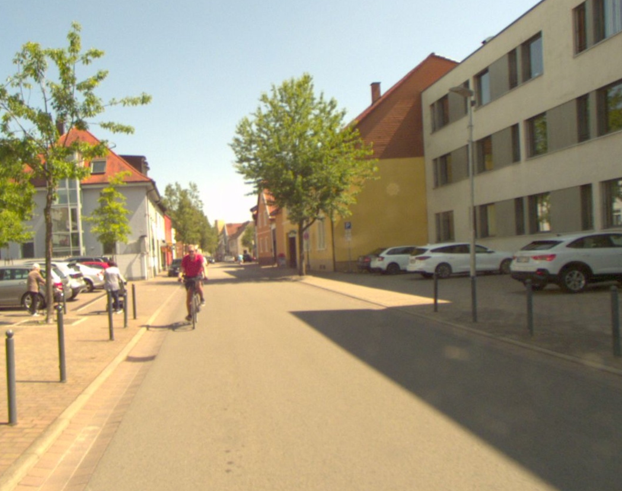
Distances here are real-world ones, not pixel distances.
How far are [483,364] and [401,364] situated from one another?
111 centimetres

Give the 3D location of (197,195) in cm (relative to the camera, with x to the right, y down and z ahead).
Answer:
(-1017, -421, 4542)

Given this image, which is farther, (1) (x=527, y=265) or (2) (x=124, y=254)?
(2) (x=124, y=254)

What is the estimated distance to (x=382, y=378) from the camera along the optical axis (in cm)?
714

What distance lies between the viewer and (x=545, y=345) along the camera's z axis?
9198 millimetres

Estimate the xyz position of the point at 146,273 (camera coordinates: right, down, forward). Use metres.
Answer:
(-11.85, 1.99, 36.40)

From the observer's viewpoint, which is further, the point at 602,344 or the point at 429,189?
the point at 429,189

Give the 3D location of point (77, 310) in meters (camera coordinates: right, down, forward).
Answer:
(-7.90, 2.15, 16.77)

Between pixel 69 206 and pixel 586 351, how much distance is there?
35.4m

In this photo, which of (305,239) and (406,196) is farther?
(305,239)

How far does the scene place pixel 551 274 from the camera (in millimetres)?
15377

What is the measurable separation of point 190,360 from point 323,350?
225cm

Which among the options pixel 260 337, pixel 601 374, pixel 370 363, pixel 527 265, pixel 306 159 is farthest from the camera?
pixel 306 159

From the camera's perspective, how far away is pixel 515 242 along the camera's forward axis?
2686 centimetres

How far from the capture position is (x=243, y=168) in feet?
111

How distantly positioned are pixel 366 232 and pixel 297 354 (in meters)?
26.6

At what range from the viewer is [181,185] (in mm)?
44868

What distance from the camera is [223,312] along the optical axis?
15.2m

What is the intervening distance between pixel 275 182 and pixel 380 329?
20.9 meters

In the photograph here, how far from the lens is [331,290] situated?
2182 cm

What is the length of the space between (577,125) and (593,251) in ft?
28.6

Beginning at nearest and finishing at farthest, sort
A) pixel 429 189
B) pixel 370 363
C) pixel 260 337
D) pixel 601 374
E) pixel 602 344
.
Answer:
pixel 601 374, pixel 370 363, pixel 602 344, pixel 260 337, pixel 429 189

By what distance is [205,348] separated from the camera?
381 inches
